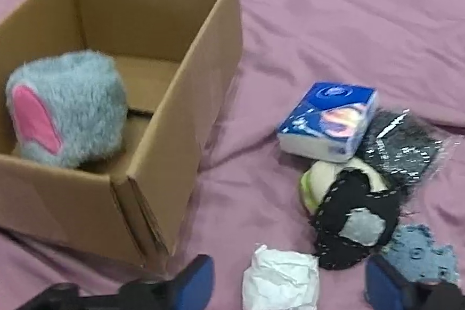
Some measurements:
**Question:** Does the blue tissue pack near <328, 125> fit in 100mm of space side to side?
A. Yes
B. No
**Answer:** A. Yes

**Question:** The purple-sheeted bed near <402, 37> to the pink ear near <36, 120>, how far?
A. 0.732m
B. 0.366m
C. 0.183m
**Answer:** B. 0.366m

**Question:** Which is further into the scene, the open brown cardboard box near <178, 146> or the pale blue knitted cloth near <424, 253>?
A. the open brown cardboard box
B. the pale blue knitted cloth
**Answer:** B. the pale blue knitted cloth

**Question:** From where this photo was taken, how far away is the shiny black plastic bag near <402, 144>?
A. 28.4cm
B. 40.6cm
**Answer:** A. 28.4cm

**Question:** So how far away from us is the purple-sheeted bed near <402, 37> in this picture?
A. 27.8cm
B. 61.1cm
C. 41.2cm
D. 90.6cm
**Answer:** C. 41.2cm

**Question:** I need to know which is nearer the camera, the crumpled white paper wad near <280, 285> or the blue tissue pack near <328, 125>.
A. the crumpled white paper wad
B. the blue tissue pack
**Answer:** A. the crumpled white paper wad

